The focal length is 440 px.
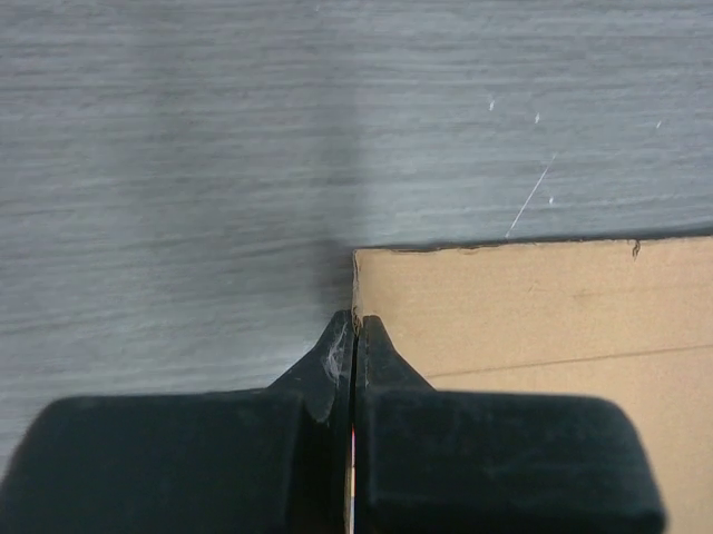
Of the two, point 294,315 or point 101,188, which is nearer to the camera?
point 101,188

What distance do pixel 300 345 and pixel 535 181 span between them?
119 millimetres

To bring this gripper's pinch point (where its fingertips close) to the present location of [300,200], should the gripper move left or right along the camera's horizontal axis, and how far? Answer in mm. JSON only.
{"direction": "left", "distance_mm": 19}

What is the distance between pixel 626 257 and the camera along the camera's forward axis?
19.7 centimetres

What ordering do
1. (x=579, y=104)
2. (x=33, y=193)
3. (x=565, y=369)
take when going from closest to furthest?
(x=33, y=193), (x=579, y=104), (x=565, y=369)

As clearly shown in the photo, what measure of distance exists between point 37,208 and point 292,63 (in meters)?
0.102

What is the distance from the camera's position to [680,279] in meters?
0.205

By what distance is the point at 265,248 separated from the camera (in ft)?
0.552

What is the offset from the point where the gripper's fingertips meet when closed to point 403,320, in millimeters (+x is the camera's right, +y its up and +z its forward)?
(22, -5, 36)

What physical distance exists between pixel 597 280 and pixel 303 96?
0.151 metres

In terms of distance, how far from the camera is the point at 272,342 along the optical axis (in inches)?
7.04

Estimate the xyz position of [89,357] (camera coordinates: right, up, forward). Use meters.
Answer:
(-0.104, -0.034, 0.167)

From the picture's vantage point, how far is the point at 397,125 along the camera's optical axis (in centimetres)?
16.5

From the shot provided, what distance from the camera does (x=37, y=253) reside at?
154 millimetres

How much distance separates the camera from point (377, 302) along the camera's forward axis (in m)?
0.182

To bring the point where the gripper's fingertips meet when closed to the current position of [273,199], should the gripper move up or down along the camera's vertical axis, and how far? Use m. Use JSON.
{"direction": "up", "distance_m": 0.043}

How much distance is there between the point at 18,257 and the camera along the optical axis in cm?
15.4

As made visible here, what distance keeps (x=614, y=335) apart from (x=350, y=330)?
0.150 metres

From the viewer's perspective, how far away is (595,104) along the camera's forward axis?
0.176 m

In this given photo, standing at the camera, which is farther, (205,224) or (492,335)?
(492,335)

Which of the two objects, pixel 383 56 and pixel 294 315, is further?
pixel 294 315

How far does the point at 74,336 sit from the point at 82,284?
0.070 feet

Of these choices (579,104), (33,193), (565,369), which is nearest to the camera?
(33,193)

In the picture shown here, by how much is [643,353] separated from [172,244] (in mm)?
222

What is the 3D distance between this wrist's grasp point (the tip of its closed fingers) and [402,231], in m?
0.046

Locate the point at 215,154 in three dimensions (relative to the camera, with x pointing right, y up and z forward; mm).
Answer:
(-51, 41, 156)

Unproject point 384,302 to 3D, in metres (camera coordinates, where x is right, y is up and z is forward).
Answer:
(0.012, -0.014, 0.182)
